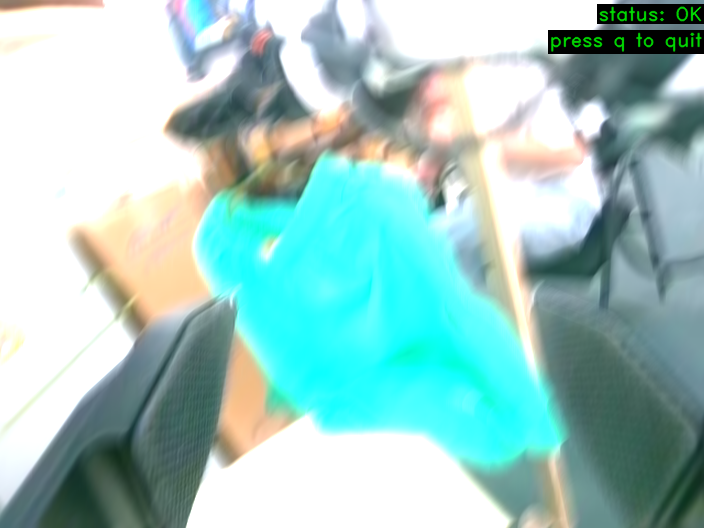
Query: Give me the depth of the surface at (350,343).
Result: Approximately 43.7 cm.
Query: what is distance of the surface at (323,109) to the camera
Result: Roughly 26.4 cm from the viewpoint.
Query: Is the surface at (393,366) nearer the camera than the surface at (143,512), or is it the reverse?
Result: The surface at (143,512) is the nearer one.
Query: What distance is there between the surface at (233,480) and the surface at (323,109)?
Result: My estimate is 33.5 cm.
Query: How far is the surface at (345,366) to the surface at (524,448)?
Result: My estimate is 18.0 cm.
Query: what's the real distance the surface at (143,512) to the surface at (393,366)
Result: 37.1 cm or so.
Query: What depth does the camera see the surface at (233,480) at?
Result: Roughly 39.7 cm.
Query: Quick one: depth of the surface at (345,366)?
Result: Roughly 44.6 cm.
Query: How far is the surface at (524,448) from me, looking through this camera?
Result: The surface at (524,448) sits about 35.7 cm away.
